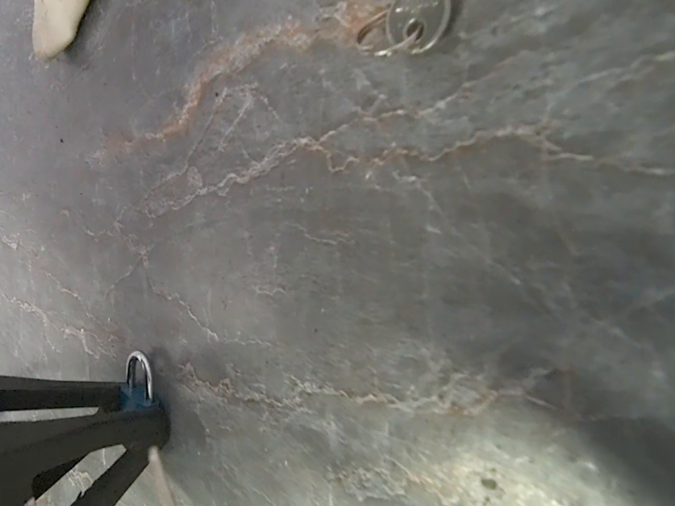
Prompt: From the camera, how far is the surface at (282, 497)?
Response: About 6.9 inches.

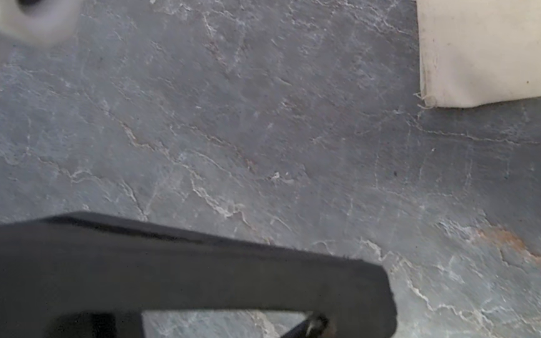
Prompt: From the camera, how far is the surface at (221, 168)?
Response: About 10.8 inches.

